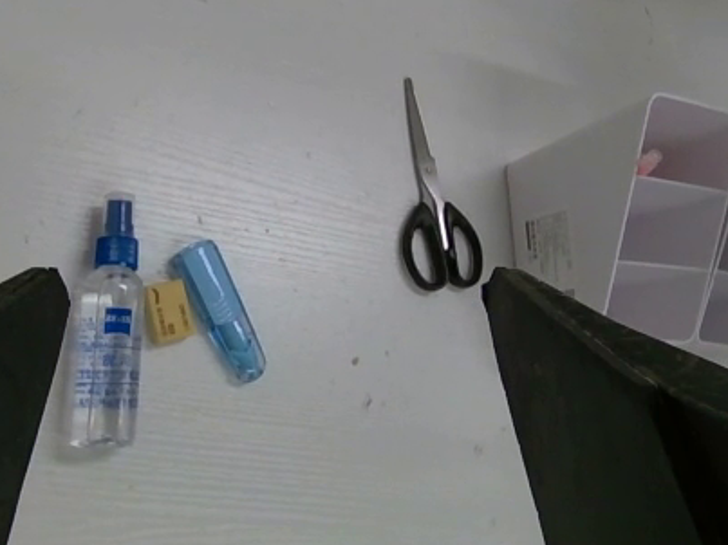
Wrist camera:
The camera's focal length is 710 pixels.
Question: With 20 centimeters more along my pointing direction, would I still be short of the small tan eraser?
A) No
B) Yes
Answer: A)

Question: How far is the blue cap at pixel 199,266 laterally from where the fingertips are?
A) left 5 centimeters
B) right 5 centimeters
Answer: A)

Question: Which direction and how far sideways to align the fingertips with the bottle at pixel 103,334?
A) left 9 centimeters
B) right 9 centimeters
Answer: A)

Question: I need to center on the small tan eraser. Shift left or right?
A) left
B) right
Answer: A)

Question: How far forward along the gripper's axis does the blue cap at pixel 199,266 sit relative to the gripper's fingertips?
A) 4 centimeters
B) 14 centimeters
C) 7 centimeters
D) 28 centimeters
Answer: B)

Question: Project the fingertip-to-bottle at pixel 103,334 vector onto the approach axis: how long is it?
A) 2 centimeters
B) 9 centimeters
C) 5 centimeters
D) 1 centimeter
Answer: B)

